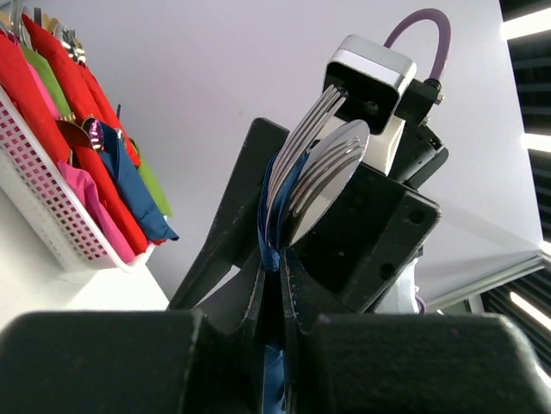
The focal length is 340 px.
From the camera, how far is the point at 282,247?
131mm

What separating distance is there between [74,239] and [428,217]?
0.479m

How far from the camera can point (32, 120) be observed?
408 mm

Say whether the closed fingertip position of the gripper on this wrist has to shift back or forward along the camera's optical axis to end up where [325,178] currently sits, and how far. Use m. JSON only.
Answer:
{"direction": "back", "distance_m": 0.020}

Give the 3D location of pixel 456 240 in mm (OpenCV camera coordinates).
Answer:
(470, 73, 879)

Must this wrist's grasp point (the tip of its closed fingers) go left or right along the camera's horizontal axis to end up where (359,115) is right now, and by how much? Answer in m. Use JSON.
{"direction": "right", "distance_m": 0.049}

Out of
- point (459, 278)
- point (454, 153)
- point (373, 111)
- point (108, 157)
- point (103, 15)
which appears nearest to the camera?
point (373, 111)

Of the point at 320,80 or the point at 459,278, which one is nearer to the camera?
the point at 320,80

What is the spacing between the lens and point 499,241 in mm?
891

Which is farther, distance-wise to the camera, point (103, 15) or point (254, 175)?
point (103, 15)

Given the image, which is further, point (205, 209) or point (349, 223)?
point (205, 209)

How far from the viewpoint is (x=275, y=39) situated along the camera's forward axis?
69.5 centimetres

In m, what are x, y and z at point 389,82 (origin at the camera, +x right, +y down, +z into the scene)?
(0.057, -0.066, 0.170)

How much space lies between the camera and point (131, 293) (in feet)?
2.197

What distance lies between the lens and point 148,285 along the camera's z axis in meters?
0.750

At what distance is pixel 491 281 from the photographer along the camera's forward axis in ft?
3.026

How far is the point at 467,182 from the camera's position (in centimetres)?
82.5

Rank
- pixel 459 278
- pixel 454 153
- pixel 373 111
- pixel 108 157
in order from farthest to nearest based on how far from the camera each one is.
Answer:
pixel 459 278 → pixel 454 153 → pixel 108 157 → pixel 373 111

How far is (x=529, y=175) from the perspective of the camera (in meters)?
0.832

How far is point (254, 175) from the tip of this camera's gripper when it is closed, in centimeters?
5.8

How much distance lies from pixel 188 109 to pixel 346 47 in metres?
0.608

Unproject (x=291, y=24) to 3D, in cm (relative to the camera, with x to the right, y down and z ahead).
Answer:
(2.9, -38.5, 68.9)

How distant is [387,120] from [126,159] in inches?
18.27

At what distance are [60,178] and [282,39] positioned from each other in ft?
1.653

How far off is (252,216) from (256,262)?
0.236 ft

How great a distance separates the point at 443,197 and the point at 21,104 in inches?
33.33

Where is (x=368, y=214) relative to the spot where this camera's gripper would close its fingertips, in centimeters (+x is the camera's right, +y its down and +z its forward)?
(5.2, -1.6, 3.9)
